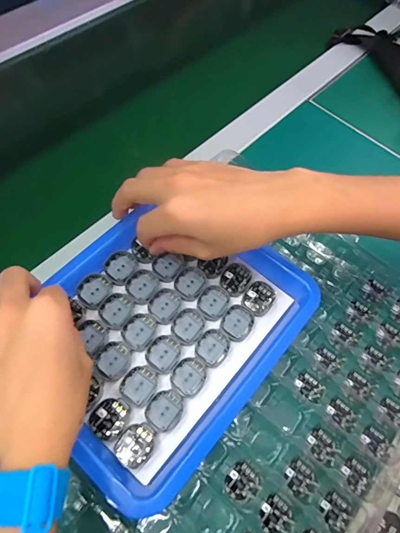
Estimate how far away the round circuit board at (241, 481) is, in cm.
26.9
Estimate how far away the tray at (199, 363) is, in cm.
28.7
